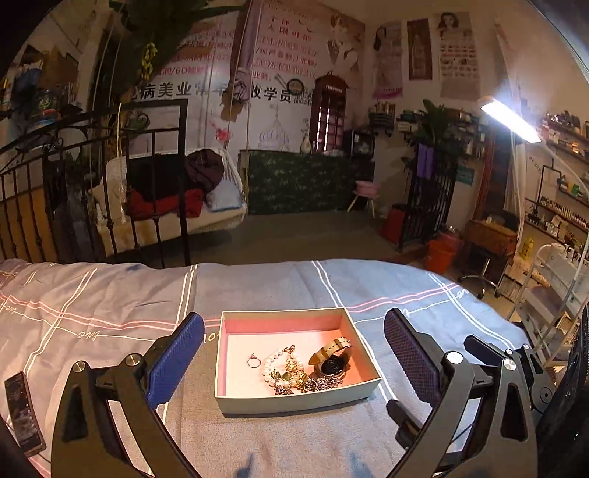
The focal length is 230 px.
Q1. What depth does the camera see the grey-blue bedspread at column 258, row 287 at? Tell me briefly.
A1. The camera is 0.48 metres from the grey-blue bedspread at column 258, row 287.

Q2. Pick the nearer of the watch at column 333, row 362 and the box at column 295, row 401. Tell me briefly.
A2. Looks like the box.

Q3. How far away does the spot at column 383, row 226 sit from the point where this was shot? Tell me briefly.
A3. The depth is 2.23 metres.

Q4. Find the depth of the spot at column 329, row 183. Tell me briefly.
A4. Estimated at 2.86 metres.

Q5. Depth comparison between the spot at column 348, row 213 and the spot at column 356, row 435: which is farther? Tell me briefly.
A5. The spot at column 348, row 213.

Q6. From this vantage point, how far off is the spot at column 280, row 132? Tell me briefly.
A6. I'd estimate 2.71 metres.

Q7. depth check: the spot at column 445, row 261 vs the spot at column 328, row 99, which is farther
Tell me briefly.
A7. The spot at column 328, row 99 lies farther out.

